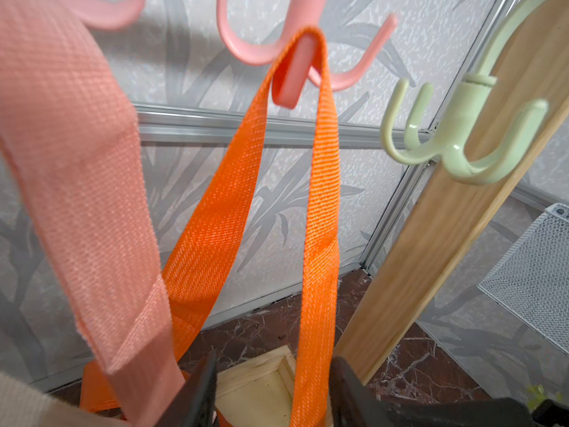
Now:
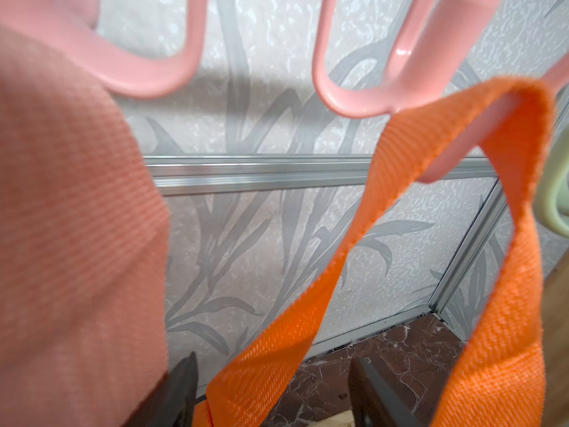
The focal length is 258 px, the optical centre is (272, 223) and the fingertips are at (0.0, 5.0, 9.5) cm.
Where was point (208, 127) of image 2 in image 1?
[147, 76]
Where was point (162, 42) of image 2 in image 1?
out of view
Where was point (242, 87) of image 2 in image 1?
[182, 38]
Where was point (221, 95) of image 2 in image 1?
[160, 44]
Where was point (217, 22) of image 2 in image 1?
out of view
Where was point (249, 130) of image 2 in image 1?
[190, 84]
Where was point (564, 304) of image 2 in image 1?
[419, 226]
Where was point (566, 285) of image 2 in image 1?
[422, 212]
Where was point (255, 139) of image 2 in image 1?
[196, 93]
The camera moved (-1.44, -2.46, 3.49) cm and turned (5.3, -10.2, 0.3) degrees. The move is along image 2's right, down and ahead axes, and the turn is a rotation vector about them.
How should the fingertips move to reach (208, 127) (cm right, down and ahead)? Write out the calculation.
Same point in image 1: (147, 76)
Lens distortion: small, but non-square pixels can throw off triangulation
Depth ≈ 27.4 cm
Right of the camera ≈ -6.8 cm
Down from the camera ≈ -9.5 cm
Offset = (right, down, depth) - fingertips = (-6.8, -9.5, 27.4) - (0.0, 5.0, 9.5) = (-6.8, -14.5, 17.9) cm
Between the fingers? no
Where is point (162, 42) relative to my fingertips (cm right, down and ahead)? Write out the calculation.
Same point in image 1: out of view, so can't triangulate
Depth ≈ 22.4 cm
Right of the camera ≈ -9.6 cm
Down from the camera ≈ -14.8 cm
Offset = (right, down, depth) - fingertips = (-9.6, -14.8, 22.4) - (0.0, 5.0, 9.5) = (-9.6, -19.8, 12.9) cm
Between the fingers? no
